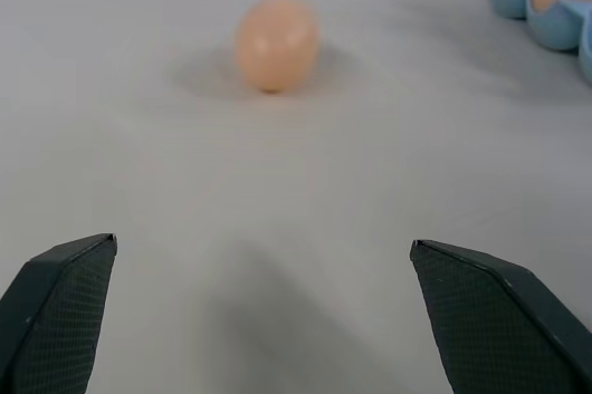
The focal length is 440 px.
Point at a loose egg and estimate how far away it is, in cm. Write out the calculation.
Position in the image: (276, 45)
Edge pixels: (235, 45), (318, 45)
Apparent size = 318 - 235 = 83 px
Real size ≈ 4.1 cm
Depth = focal length · real size / apparent size = 440 · 4.1 / 83 = 21.7 cm
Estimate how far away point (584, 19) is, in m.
0.213
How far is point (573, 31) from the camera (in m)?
0.221
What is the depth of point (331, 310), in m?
0.132
